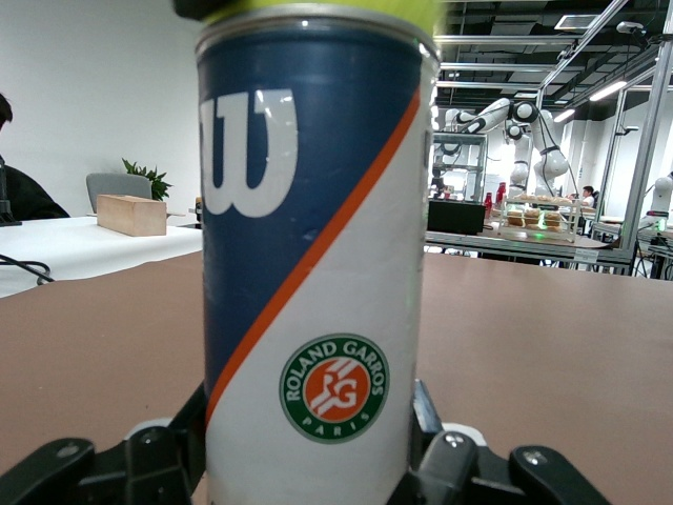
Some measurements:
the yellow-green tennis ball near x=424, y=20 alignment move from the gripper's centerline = right 3 cm, up 12 cm
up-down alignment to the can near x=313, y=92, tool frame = up 11 cm
